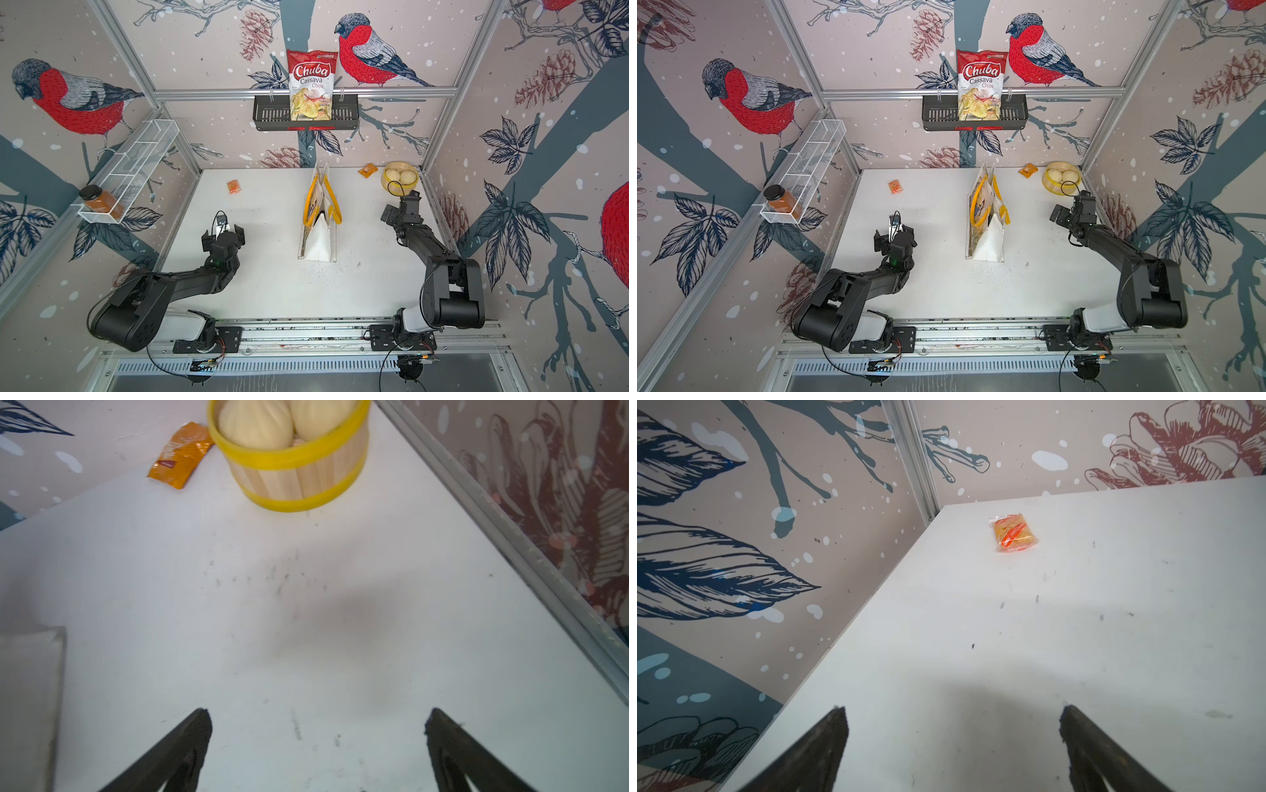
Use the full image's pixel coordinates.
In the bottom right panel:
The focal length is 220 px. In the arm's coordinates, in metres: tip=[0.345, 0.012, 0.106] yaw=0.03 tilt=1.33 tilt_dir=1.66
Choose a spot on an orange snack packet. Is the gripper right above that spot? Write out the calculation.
Orange snack packet: at (1013, 534)
Spot straight below the gripper: (983, 773)
Offset right in the picture ≈ 0.077 m
Offset up in the picture ≈ 0.256 m
Picture right, in the arm's axes = (cos(yaw), sin(yaw)) = (cos(0.03), sin(0.03)) = (1.000, 0.030)
Picture up, in the arm's axes = (-sin(yaw), cos(yaw)) = (-0.030, 1.000)
Move = offset right · picture right + offset up · picture up = 0.077 · (1.000, 0.030) + 0.256 · (-0.030, 1.000) = (0.069, 0.258) m
New position = tip + move = (0.345, 0.012) + (0.069, 0.258) = (0.414, 0.270) m
Length of the move = √(0.069² + 0.258²) = 0.267 m
Lined up (within 0.02 m)? 0.267 ≥ 0.02, so no
